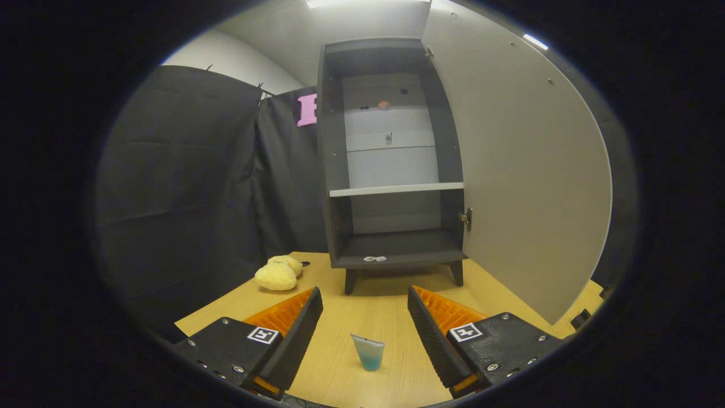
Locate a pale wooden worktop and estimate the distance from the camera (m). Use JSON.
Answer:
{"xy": [386, 317], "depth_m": 0.349}

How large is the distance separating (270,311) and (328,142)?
442mm

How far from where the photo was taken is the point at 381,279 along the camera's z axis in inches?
20.74

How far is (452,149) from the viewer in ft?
1.57

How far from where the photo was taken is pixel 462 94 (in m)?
0.29

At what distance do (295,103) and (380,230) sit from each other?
115.4cm

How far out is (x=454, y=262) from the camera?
41.5cm

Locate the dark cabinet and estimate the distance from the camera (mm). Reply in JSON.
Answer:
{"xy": [391, 153], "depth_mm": 659}

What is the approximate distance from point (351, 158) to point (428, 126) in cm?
34.3

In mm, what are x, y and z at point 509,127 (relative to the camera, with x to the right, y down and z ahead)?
(215, -145, 189)

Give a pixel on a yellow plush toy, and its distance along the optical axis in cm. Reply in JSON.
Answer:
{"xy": [278, 274], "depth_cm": 44.9}

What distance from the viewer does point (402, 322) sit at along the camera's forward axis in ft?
1.06

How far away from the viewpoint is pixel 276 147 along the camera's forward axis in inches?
37.89

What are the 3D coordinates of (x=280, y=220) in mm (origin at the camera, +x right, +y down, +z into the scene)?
(-486, 60, 954)

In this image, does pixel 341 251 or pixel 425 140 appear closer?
pixel 341 251

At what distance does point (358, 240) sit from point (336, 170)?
0.828 ft

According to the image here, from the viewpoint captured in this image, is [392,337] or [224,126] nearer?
[392,337]

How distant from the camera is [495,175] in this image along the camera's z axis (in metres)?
0.26

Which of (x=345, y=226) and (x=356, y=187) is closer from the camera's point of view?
(x=345, y=226)

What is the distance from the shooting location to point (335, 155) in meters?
0.49

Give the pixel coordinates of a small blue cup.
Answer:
[368, 352]
